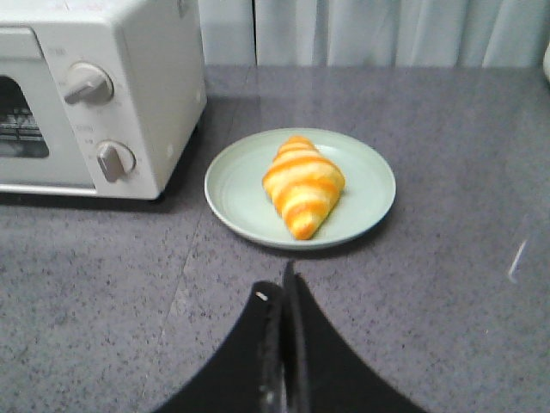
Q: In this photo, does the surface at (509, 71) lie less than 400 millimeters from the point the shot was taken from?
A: no
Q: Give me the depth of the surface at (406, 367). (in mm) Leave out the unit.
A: 311
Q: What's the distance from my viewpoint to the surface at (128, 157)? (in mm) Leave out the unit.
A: 387
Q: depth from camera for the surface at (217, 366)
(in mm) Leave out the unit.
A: 74
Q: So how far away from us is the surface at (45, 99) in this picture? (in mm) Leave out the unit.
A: 357
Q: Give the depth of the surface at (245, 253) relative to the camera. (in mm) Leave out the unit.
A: 401
